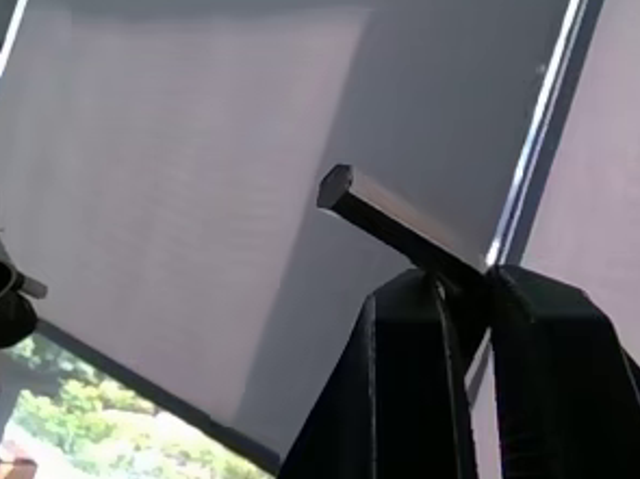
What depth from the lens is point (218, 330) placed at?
113.7 cm

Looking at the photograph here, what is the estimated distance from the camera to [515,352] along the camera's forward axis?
0.082 meters

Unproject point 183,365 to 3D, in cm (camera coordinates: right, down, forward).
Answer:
(-18.6, 17.2, 117.6)

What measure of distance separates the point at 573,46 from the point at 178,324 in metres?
0.640

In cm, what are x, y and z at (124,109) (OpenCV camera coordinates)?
(-29.5, -19.8, 131.1)

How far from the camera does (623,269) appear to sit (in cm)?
79.9

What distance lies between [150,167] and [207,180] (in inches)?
4.90

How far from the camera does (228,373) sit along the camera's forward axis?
111.9cm

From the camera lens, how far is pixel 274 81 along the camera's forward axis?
1.113m

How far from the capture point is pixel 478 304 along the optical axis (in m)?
0.096

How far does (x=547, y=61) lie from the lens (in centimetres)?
87.4

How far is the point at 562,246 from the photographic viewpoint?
827 mm

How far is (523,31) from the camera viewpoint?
2.941 ft

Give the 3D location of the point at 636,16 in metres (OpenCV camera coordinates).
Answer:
(0.304, -0.214, 0.816)
